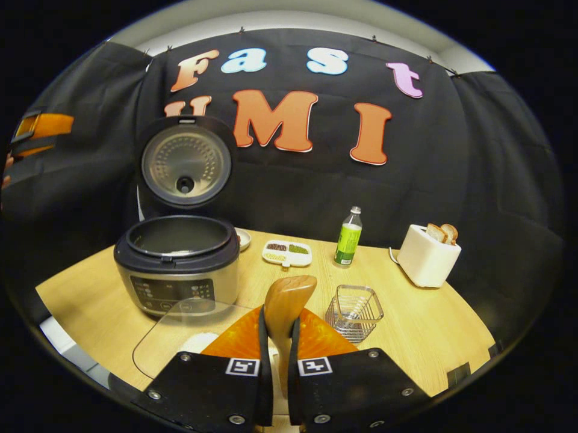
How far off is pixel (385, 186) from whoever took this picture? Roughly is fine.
740mm.
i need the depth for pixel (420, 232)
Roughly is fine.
518mm.
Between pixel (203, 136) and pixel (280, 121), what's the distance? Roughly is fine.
477mm.
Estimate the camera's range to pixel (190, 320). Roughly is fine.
235mm.
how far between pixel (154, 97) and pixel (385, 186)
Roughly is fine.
1307mm.
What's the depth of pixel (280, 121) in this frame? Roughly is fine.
696mm.
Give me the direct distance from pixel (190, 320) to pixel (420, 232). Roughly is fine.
661mm.
